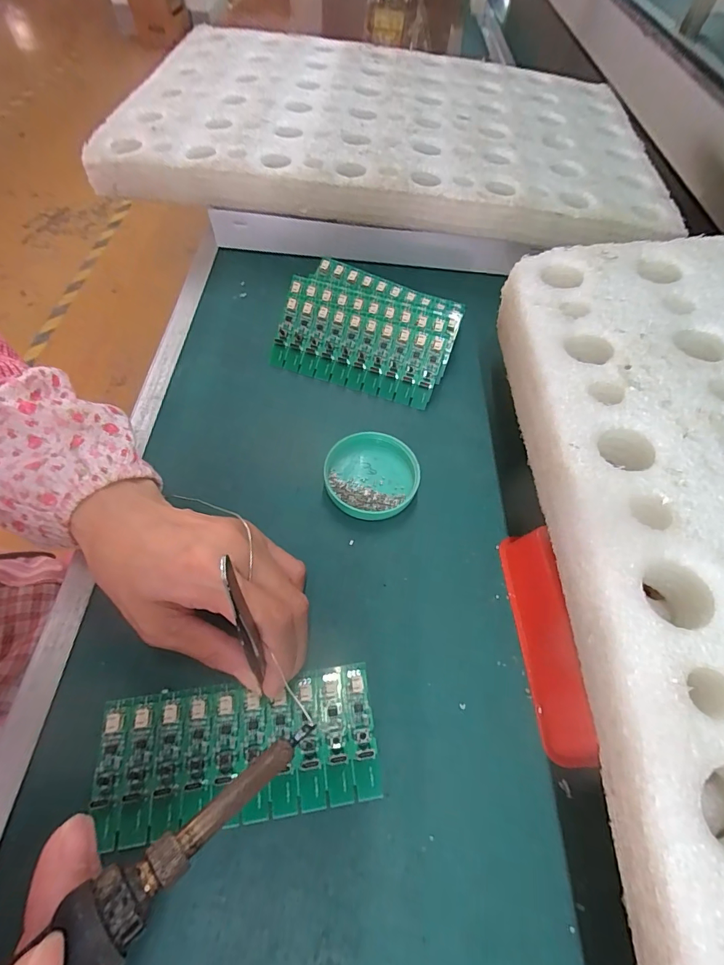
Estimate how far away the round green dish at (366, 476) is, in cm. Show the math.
Edge pixels: (323, 476), (420, 476)
Real span ≈ 6.9 cm
Span in the image = 420 - 323 = 97 px
Focal length ≈ 430 px
Depth = focal length · real span / span in the image = 430 · 6.9 / 97 = 30.6 cm
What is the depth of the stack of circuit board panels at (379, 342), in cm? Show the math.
Edge pixels: (284, 307), (449, 359)
Real span ≈ 14.8 cm
Span in the image = √((449 - 284)² + (359 - 307)²) = 173 px
Depth = focal length · real span / span in the image = 430 · 14.8 / 173 = 36.8 cm
